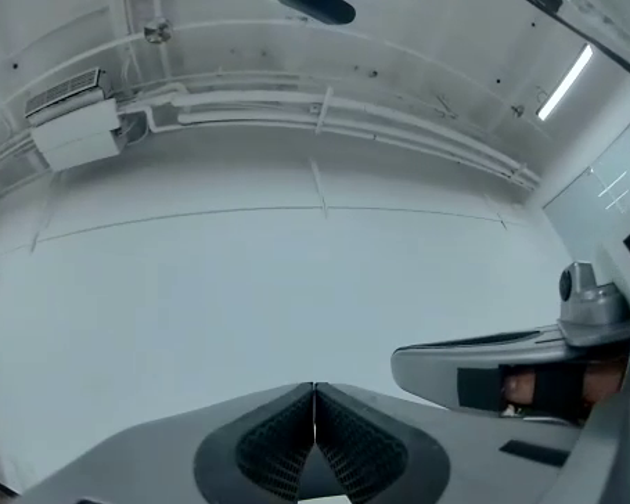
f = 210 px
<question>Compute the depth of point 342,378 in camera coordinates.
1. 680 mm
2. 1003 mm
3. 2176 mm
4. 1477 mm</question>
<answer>2</answer>
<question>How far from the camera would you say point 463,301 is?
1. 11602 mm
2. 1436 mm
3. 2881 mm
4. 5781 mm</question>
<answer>2</answer>
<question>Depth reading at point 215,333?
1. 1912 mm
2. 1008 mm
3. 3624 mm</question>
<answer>2</answer>
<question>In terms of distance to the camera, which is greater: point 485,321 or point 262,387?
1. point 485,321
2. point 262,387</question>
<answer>1</answer>
